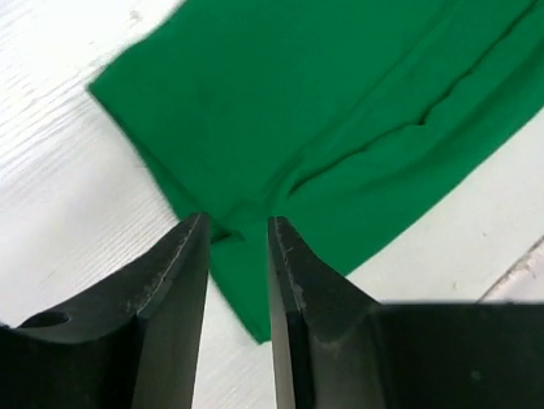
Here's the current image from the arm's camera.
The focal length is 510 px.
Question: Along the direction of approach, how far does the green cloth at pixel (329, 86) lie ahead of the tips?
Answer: 0.177 m.

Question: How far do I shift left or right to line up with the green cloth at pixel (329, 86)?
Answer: 0.054 m to the right.

